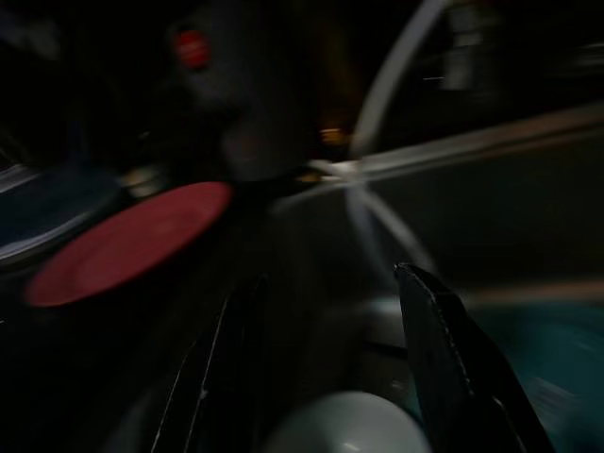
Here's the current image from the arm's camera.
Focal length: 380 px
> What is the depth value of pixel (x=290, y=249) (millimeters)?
441
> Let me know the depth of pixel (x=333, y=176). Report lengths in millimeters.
401
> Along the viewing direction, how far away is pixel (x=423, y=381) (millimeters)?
85
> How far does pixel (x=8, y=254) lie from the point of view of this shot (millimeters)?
507
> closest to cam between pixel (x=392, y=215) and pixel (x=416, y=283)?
pixel (x=416, y=283)
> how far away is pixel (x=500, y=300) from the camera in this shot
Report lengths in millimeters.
408
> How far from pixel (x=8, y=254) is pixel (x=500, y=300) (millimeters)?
614
